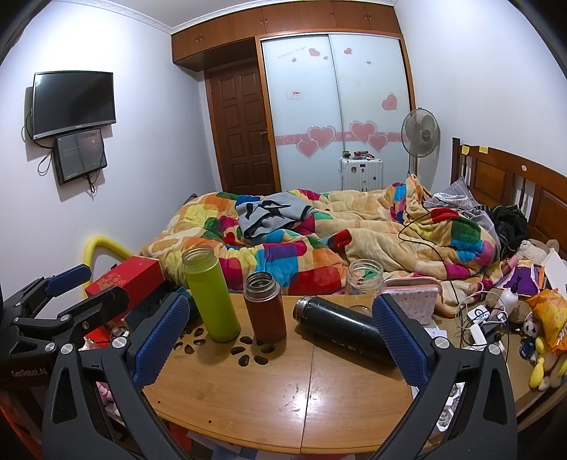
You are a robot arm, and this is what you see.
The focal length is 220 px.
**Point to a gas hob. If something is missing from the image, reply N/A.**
N/A

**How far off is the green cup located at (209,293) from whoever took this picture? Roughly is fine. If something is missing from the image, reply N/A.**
Approx. 33 cm.

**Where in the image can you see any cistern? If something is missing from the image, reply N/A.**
N/A

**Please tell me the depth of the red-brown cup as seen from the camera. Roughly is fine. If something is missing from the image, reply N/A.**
Approx. 32 cm.

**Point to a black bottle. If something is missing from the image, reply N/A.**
(340,327)

